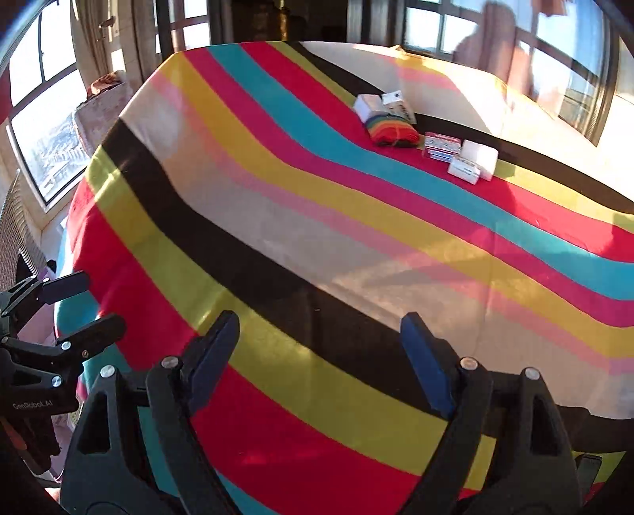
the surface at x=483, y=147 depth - 27.1 cm
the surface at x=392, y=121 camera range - 32.0 cm
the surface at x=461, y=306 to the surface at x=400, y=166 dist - 19.7 cm
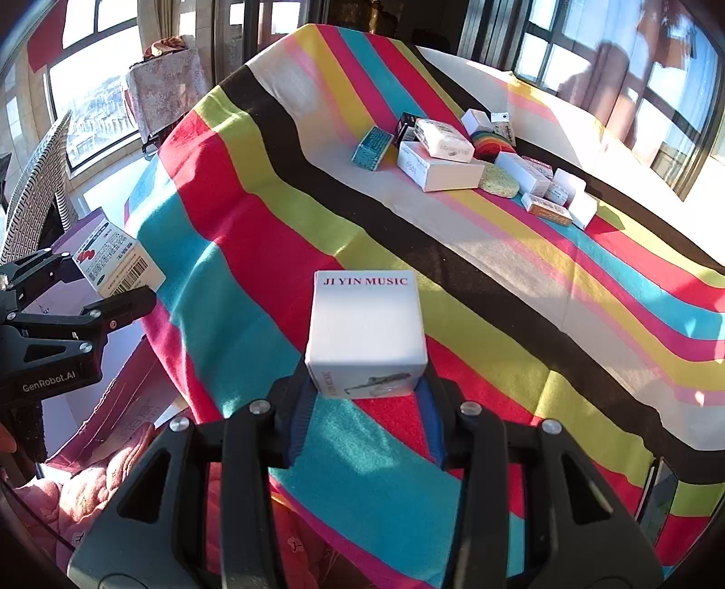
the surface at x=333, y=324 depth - 9.3 cm
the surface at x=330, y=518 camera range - 10.2 cm
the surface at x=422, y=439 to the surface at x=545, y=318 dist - 14.9 cm
